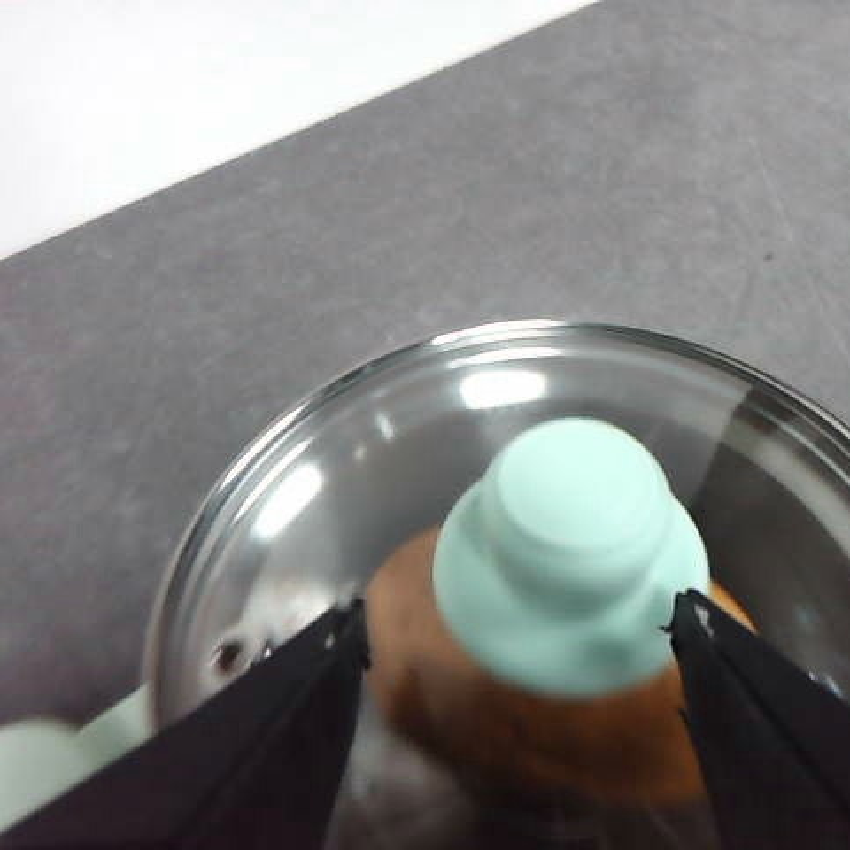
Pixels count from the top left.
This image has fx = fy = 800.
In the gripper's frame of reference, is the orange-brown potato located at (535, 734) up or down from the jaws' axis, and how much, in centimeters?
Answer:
Down by 3.2cm.
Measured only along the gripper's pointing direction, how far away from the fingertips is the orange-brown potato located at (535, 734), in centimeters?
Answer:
1.1cm.
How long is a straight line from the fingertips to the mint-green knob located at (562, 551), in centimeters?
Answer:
1.1cm.
